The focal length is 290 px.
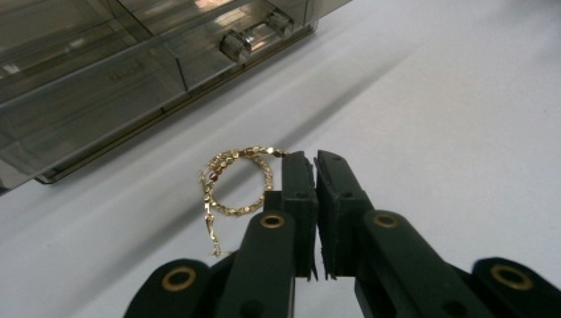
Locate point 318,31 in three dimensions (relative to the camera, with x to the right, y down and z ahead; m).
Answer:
(0.034, -0.117, 0.262)

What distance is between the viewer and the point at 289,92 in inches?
8.72

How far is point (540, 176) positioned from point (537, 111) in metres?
0.062

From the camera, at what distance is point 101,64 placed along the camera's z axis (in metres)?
0.088

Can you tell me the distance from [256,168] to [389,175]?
3.42 inches

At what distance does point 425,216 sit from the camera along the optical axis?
17.2 cm

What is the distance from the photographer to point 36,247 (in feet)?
0.515

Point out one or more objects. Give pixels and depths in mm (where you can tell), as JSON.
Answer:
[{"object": "box", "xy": [99, 73], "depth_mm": 90}, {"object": "gold beaded bracelet", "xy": [228, 182]}]

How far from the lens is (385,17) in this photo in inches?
10.86

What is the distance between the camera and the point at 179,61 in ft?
0.358

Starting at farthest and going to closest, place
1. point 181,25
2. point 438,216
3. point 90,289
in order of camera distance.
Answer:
point 438,216 → point 90,289 → point 181,25

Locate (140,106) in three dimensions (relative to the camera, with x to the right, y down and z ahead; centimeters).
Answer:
(-5.5, -2.1, 11.2)

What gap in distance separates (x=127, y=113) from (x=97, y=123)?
0.44 inches

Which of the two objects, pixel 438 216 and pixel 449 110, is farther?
pixel 449 110

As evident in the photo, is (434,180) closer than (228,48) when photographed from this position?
No

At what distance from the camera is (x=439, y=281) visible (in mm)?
53

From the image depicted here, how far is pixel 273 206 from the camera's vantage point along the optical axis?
0.083 meters

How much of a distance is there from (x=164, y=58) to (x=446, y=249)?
0.173m
